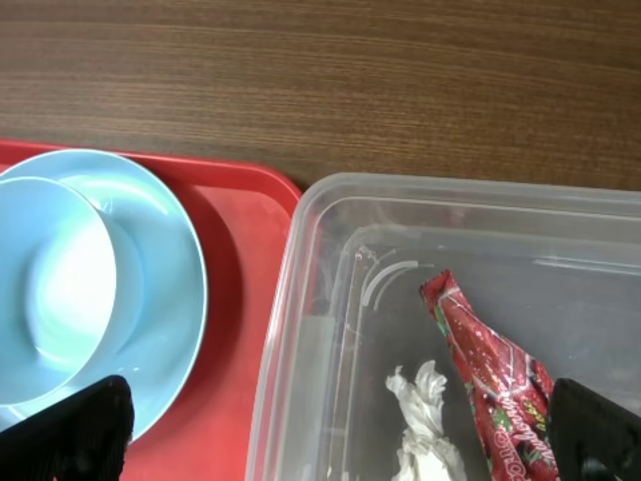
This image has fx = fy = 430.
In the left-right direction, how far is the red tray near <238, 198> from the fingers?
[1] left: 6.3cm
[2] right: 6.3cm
1
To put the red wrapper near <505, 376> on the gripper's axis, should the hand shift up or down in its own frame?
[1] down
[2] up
1
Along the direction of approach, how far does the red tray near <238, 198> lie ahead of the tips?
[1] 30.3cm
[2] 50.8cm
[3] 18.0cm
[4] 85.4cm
3
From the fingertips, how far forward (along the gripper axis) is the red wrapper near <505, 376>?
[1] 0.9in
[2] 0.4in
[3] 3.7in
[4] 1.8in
3
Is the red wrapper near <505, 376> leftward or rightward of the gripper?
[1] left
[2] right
2
